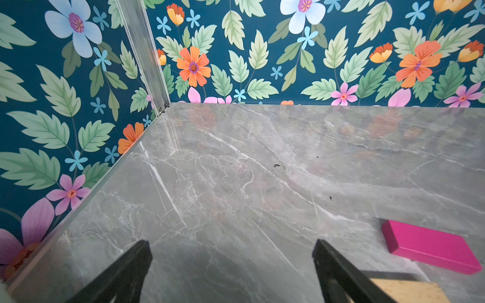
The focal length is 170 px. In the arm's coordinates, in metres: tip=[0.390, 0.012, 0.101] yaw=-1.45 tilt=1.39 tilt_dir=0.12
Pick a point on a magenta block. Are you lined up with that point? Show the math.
Magenta block: pixel (416, 241)
Going straight down, the gripper lands at: (240, 300)
Offset right in the image ~ 0.172 m
Offset up in the image ~ 0.036 m
Image right, in the arm's axes = (cos(yaw), sin(yaw)) = (cos(-1.45), sin(-1.45)) = (0.121, -0.993)
Image up, in the arm's axes = (-sin(yaw), cos(yaw)) = (0.993, 0.121)
Move = offset right * image right + offset up * image up = 0.172 * (0.121, -0.993) + 0.036 * (0.993, 0.121) = (0.057, -0.166) m
Target = tip + move = (0.390, 0.012) + (0.057, -0.166) = (0.447, -0.154) m
Length of the move = sqrt(0.057**2 + (-0.166)**2) = 0.176 m
Lined up (within 0.02 m)? 0.176 >= 0.02, so no
